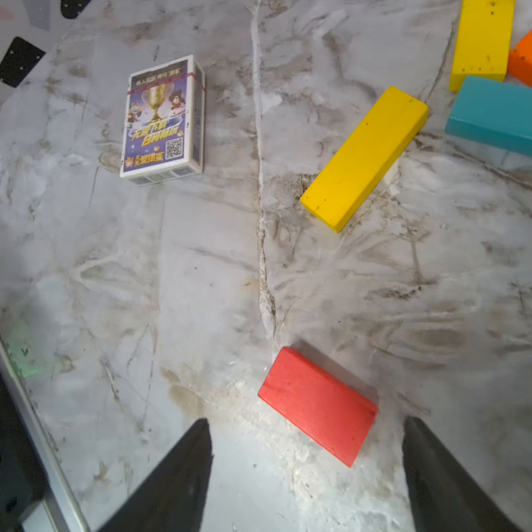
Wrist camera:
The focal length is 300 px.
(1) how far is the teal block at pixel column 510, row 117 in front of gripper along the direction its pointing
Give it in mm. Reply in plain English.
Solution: For the fingertips to be even with the teal block at pixel column 510, row 117, the arm must advance 123 mm.
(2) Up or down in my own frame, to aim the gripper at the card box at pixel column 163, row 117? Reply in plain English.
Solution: For pointing at the card box at pixel column 163, row 117, the required vertical shift in the end effector's frame is up.
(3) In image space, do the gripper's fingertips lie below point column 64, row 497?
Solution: No.
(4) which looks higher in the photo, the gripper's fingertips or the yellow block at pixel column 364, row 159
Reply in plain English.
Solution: The yellow block at pixel column 364, row 159 is higher in the photo.
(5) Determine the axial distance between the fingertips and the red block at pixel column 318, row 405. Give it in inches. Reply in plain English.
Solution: The axial distance from the jaws to the red block at pixel column 318, row 405 is 1.9 in.
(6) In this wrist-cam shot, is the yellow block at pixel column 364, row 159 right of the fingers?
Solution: yes
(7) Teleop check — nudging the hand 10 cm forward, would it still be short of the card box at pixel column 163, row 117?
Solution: yes
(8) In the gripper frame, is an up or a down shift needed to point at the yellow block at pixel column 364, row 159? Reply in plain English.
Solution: To aim directly at the yellow block at pixel column 364, row 159, the end effector must shift, in its own frame, up.
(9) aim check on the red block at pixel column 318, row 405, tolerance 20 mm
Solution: no
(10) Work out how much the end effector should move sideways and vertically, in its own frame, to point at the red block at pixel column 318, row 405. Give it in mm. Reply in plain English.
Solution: Aligning the claw with the red block at pixel column 318, row 405 in the end effector's frame takes 4 mm to the right and 45 mm down.
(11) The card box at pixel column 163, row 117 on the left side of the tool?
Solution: yes
